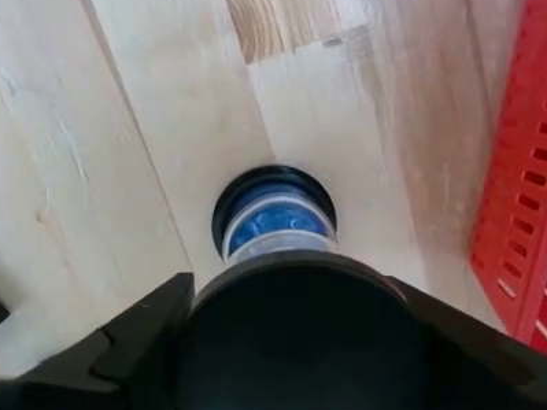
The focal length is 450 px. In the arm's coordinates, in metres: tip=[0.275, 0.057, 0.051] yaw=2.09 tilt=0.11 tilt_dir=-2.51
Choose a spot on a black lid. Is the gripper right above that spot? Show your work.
Black lid: at (302, 373)
Going straight down, the gripper lands at: (287, 294)
Gap right in the image ≈ -0.001 m
Gap up in the image ≈ 0.003 m
Image right, in the arm's axes = (cos(yaw), sin(yaw)) = (cos(2.09), sin(2.09)) = (-0.496, 0.868)
Image up, in the arm's axes = (-sin(yaw), cos(yaw)) = (-0.868, -0.496)
Move = gap right × image right + gap up × image up = -0.001 × (-0.496, 0.868) + 0.003 × (-0.868, -0.496) = (-0.002, -0.002) m
New position = tip + move = (0.275, 0.057) + (-0.002, -0.002) = (0.273, 0.055) m
Distance to move = √((-0.002)² + (-0.002)²) = 0.003 m
Lined up (within 0.02 m)? 0.003 < 0.02, so yes
